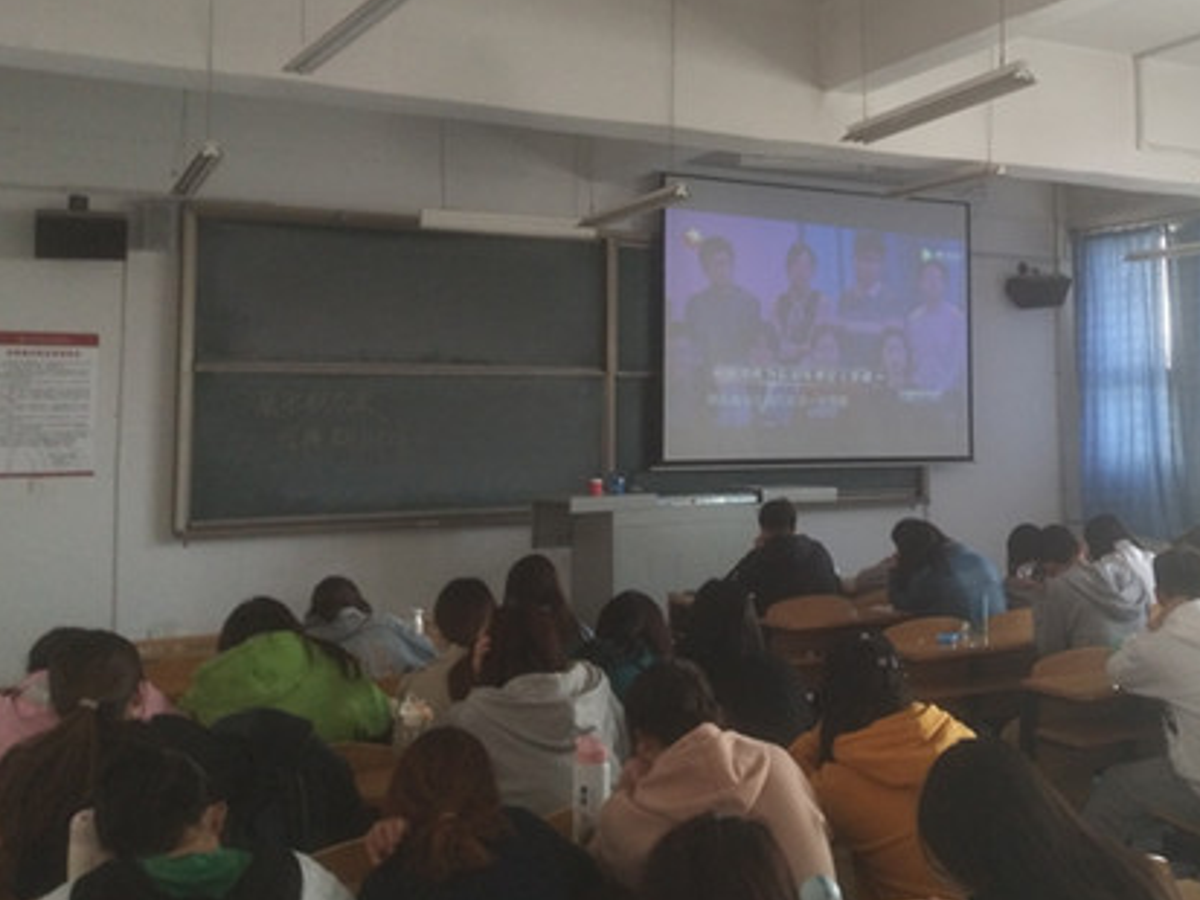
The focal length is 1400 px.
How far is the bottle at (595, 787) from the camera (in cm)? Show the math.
Edges: (589, 731), (587, 841)
Real size ≈ 24.6 cm
Size in the image = sqrt((589 - 587)^2 + (841 - 731)^2) = 110 px
Depth = focal length * real size / size in the image = 1400 * 24.6 / 110 = 313.1 cm
